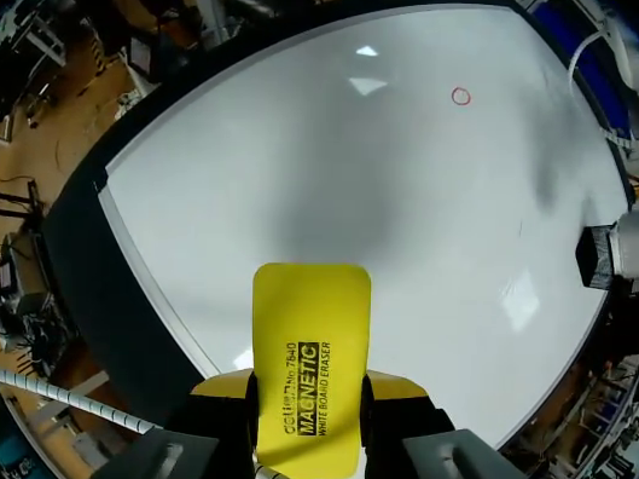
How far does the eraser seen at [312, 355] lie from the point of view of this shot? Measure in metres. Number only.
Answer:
0.087
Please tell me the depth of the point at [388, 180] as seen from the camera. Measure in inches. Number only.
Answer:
8.3
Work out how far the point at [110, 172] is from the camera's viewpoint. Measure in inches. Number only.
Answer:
7.7
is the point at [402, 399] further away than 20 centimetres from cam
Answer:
nope
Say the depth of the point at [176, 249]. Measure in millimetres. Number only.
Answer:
196
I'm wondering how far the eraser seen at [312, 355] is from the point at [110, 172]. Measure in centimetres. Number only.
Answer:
27.1
